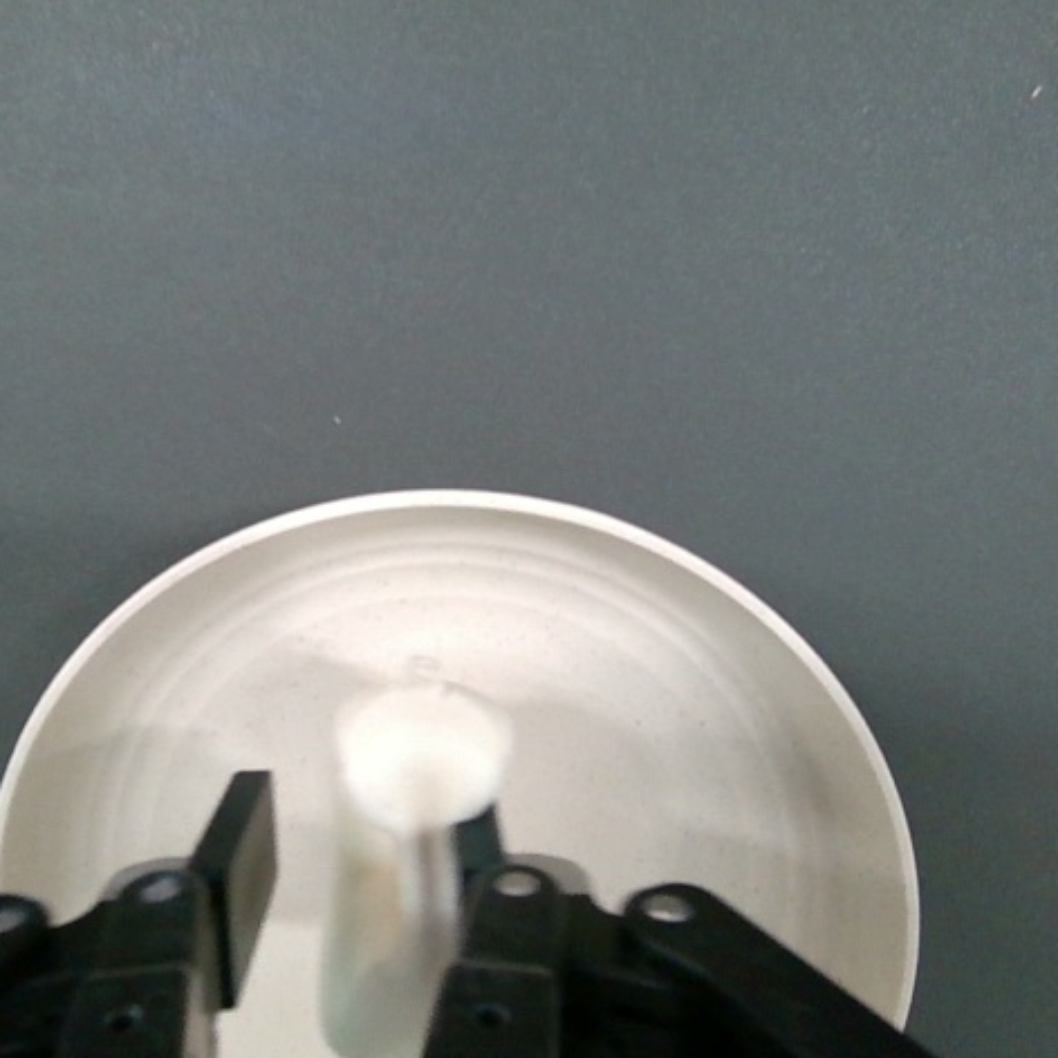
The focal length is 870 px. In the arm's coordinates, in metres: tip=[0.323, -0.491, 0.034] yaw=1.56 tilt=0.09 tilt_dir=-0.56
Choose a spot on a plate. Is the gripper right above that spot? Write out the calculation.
Plate: at (590, 610)
Spot straight below the gripper: (363, 856)
Offset right in the image: about 0.047 m
Offset up in the image: about 0.041 m
Image right, in the arm's axes = (cos(yaw), sin(yaw)) = (cos(1.56), sin(1.56)) = (0.011, 1.000)
Image up, in the arm's axes = (-sin(yaw), cos(yaw)) = (-1.000, 0.011)
Move = offset right * image right + offset up * image up = 0.047 * (0.011, 1.000) + 0.041 * (-1.000, 0.011) = (-0.040, 0.047) m
Target = tip + move = (0.323, -0.491) + (-0.040, 0.047) = (0.283, -0.444) m
Distance to move = sqrt((-0.040)^2 + 0.047^2) = 0.062 m
Lined up (within 0.02 m)? 0.062 >= 0.02, so no
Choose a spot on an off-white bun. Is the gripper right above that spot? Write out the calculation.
Off-white bun: at (422, 756)
Spot straight below the gripper: (363, 856)
Offset right in the image: about 0.012 m
Offset up in the image: about 0.019 m
Image right, in the arm's axes = (cos(yaw), sin(yaw)) = (cos(1.56), sin(1.56)) = (0.011, 1.000)
Image up, in the arm's axes = (-sin(yaw), cos(yaw)) = (-1.000, 0.011)
Move = offset right * image right + offset up * image up = 0.012 * (0.011, 1.000) + 0.019 * (-1.000, 0.011) = (-0.019, 0.012) m
Target = tip + move = (0.323, -0.491) + (-0.019, 0.012) = (0.304, -0.479) m
Distance to move = sqrt((-0.019)^2 + 0.012^2) = 0.022 m
Lined up (within 0.02 m)? 0.022 >= 0.02, so no
